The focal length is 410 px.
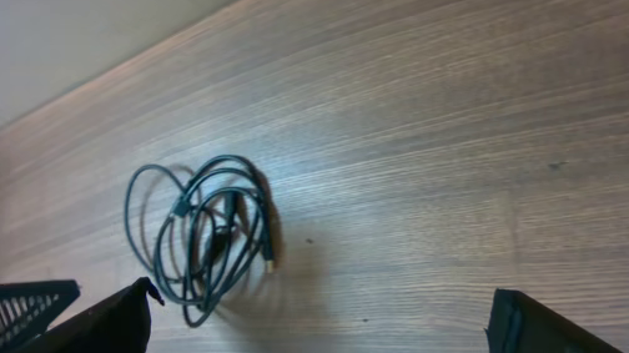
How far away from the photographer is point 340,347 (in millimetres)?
366

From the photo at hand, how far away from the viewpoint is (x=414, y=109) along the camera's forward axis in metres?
0.35

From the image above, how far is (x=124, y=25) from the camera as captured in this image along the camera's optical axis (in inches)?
20.32

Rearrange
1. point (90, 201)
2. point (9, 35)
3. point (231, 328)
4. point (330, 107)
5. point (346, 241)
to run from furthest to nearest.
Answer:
point (90, 201) → point (9, 35) → point (231, 328) → point (330, 107) → point (346, 241)

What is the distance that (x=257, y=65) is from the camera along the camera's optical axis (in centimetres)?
45.5

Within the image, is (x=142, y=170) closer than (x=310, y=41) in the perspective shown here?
No

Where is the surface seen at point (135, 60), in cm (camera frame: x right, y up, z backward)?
(-25.5, 16.6, -57.6)

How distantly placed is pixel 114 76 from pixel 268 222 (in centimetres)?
36.2

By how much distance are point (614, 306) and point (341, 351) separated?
0.701ft

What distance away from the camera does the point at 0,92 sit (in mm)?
647

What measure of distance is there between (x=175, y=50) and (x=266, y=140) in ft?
0.68

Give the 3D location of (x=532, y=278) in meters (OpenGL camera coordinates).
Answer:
(0.160, -0.075, -0.294)

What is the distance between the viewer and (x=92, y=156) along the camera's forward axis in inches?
23.67

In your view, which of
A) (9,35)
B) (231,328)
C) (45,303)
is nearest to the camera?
(45,303)

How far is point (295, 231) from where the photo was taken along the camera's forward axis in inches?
15.91

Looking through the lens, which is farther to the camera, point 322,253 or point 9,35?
point 9,35

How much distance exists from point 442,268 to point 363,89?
177 millimetres

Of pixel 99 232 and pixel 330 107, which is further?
pixel 99 232

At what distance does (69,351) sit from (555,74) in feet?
1.11

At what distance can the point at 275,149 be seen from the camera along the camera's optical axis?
429 mm

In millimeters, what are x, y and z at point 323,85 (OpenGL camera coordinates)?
(10, 92, -407)

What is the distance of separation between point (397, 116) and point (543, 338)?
30.0 cm

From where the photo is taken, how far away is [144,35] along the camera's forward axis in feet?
1.77
